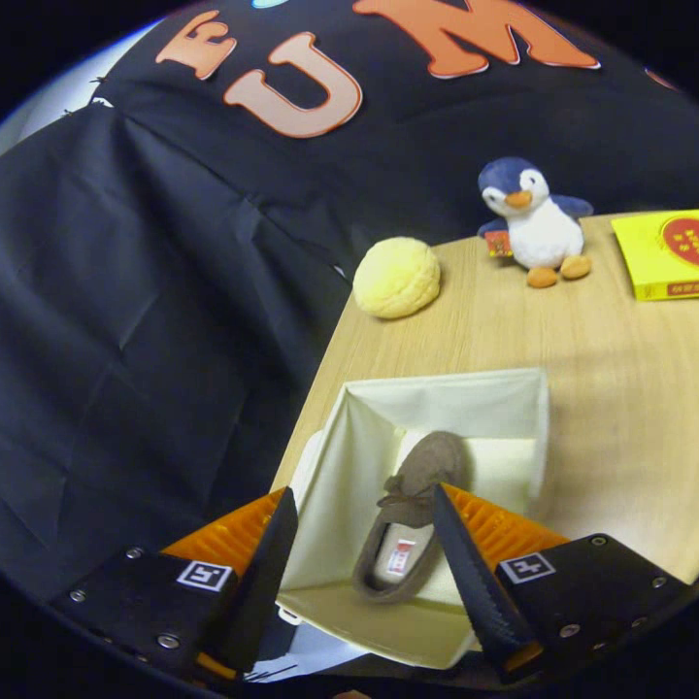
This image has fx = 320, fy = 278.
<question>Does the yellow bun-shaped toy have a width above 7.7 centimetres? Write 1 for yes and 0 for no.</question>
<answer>1</answer>
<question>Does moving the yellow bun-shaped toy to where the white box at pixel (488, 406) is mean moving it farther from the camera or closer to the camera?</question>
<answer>Closer</answer>
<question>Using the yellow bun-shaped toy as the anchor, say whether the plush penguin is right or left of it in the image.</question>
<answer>Right</answer>
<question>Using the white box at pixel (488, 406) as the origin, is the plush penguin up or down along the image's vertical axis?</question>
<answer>Up</answer>
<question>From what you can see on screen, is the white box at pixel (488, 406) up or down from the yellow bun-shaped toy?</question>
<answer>Down</answer>
